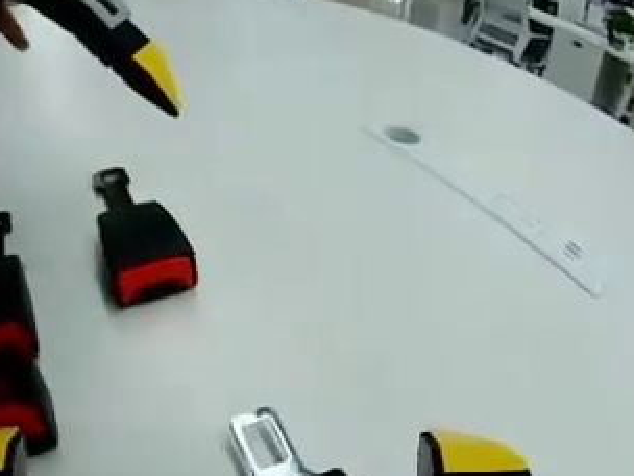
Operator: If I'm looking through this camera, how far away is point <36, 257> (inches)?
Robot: 9.8 inches.
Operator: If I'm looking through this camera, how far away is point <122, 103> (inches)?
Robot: 18.4 inches.
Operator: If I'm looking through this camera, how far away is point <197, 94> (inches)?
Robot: 19.7 inches.
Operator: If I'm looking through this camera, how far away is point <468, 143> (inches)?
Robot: 18.9 inches.
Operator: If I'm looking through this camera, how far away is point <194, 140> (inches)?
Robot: 15.8 inches.
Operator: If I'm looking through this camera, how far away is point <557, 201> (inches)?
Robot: 16.0 inches.
